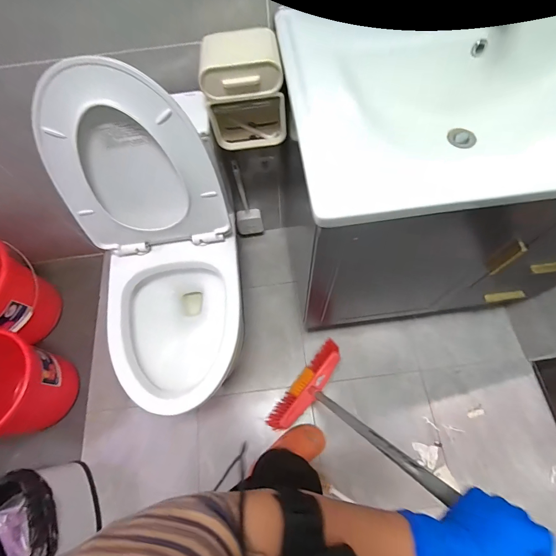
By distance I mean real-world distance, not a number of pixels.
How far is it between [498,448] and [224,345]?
3.098 feet

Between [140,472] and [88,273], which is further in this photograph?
[88,273]

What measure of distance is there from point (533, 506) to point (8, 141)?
196.1 centimetres

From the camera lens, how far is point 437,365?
1.15m

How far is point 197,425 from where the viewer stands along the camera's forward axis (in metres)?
1.10

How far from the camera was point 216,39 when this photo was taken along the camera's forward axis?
679 millimetres

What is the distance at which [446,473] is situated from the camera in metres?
1.01

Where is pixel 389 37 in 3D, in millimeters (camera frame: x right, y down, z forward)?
(222, -479, 646)

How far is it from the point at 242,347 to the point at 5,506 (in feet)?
2.57

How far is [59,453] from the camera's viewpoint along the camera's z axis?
1176 mm

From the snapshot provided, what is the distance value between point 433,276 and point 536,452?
64.9 centimetres

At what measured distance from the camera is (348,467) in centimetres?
108.5

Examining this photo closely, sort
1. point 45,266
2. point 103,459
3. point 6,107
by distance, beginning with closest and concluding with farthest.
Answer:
point 6,107, point 103,459, point 45,266

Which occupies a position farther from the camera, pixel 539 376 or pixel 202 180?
pixel 539 376

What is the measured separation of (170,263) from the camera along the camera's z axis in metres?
0.95

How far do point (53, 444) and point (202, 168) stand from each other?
1.15m

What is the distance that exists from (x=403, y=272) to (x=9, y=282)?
1.27 meters

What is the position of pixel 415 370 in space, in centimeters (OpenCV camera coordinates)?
(48.6, 32.9, 114.9)

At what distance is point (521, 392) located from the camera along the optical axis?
3.609 feet

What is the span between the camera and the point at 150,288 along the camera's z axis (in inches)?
39.94

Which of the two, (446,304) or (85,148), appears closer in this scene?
(85,148)

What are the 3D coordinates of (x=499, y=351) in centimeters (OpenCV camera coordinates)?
(78.8, 26.1, 115.1)

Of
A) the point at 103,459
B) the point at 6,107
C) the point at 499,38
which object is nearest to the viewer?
the point at 499,38
